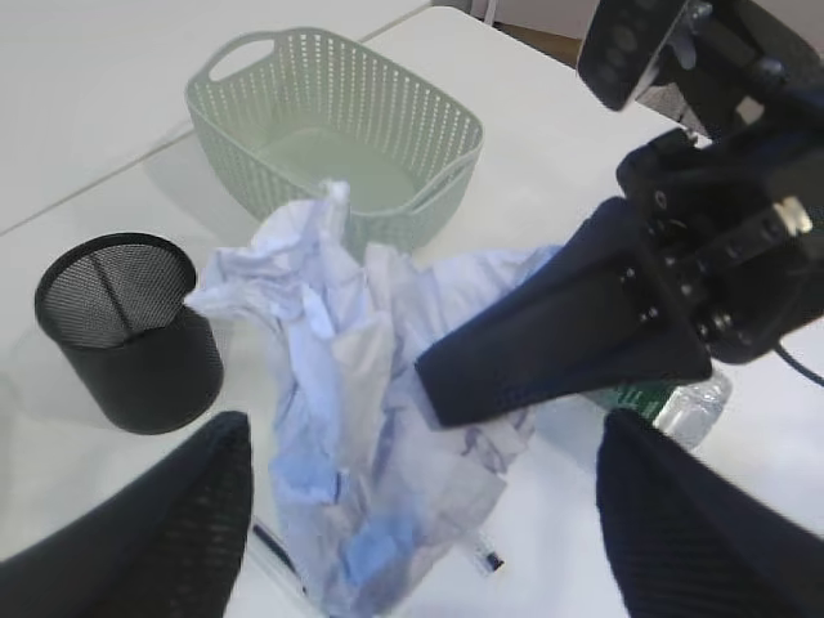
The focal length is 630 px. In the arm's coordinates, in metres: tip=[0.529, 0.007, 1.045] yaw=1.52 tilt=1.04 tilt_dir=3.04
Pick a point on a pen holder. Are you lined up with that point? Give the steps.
Pen holder: at (122, 328)
Where the gripper would land if lowered straight down: below the image
Gap right in the image ~ -0.174 m
Gap up in the image ~ 0.188 m
Image right, in the arm's axes = (cos(yaw), sin(yaw)) = (cos(1.52), sin(1.52)) = (0.051, 0.999)
Image up, in the arm's axes = (-sin(yaw), cos(yaw)) = (-0.999, 0.051)
Move = gap right * image right + gap up * image up = -0.174 * (0.051, 0.999) + 0.188 * (-0.999, 0.051) = (-0.197, -0.164) m
Target = tip + move = (0.529, 0.007) + (-0.197, -0.164) = (0.332, -0.157) m
Length of the move = sqrt((-0.197)**2 + (-0.164)**2) = 0.256 m
Lined up (within 0.02 m)? 0.256 >= 0.02, so no
